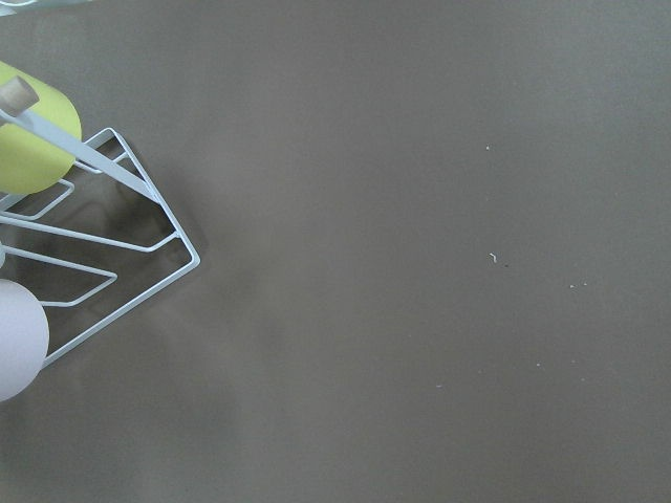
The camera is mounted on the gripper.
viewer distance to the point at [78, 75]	0.41 m
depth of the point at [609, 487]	0.35 m
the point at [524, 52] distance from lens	0.39 m
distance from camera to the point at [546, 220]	0.37 m
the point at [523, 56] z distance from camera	0.39 m
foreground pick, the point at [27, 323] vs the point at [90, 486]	the point at [27, 323]
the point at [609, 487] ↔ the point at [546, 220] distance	0.20 m
